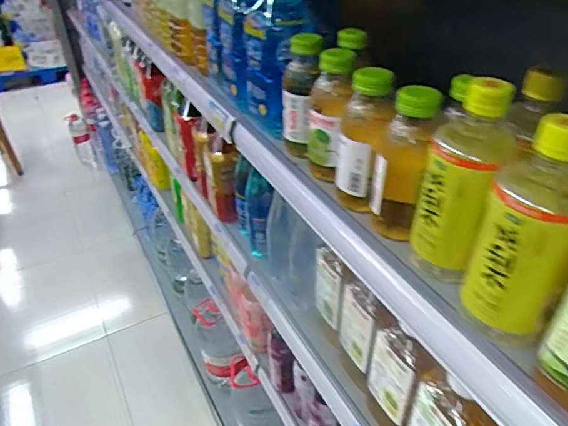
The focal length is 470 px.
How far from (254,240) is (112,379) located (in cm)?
122.2

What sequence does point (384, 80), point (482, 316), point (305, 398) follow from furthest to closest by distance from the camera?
point (305, 398) > point (384, 80) > point (482, 316)

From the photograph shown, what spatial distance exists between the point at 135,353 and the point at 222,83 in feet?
4.404

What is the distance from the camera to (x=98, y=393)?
1771mm

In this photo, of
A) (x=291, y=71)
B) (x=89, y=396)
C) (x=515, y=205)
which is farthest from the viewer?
(x=89, y=396)

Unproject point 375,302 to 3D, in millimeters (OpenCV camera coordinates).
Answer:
(112, 109, 566)

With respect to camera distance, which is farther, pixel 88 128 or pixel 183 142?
pixel 88 128

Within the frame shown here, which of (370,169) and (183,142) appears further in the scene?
(183,142)

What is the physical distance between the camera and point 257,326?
101.8cm

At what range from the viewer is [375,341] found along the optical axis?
0.560 m

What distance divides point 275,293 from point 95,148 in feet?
7.442

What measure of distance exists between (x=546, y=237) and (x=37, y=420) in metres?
1.935

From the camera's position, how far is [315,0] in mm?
768

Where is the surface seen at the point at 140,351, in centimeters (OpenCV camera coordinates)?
(-53.0, 51.1, 174.8)

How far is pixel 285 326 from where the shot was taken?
822 millimetres

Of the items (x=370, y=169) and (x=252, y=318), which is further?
(x=252, y=318)

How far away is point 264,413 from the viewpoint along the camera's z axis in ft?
4.599

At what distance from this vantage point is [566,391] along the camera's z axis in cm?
30.6

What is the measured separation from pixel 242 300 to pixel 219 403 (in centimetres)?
61.4

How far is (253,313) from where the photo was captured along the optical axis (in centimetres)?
101.0

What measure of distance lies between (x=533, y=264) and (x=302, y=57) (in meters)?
0.340

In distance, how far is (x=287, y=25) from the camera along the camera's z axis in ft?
1.840

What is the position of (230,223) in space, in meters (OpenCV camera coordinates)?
(-0.111, 0.023, 0.975)
